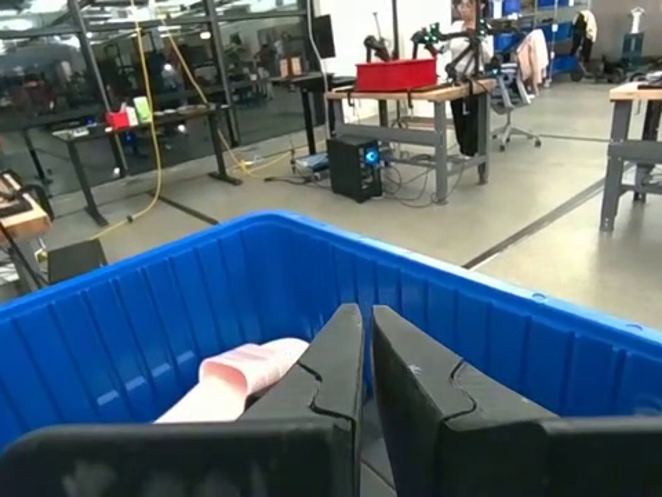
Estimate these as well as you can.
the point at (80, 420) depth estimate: 0.46 metres
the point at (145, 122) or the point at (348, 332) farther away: The point at (145, 122)
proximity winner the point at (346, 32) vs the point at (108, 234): The point at (108, 234)
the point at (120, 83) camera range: 4.57 metres
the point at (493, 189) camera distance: 3.73 metres
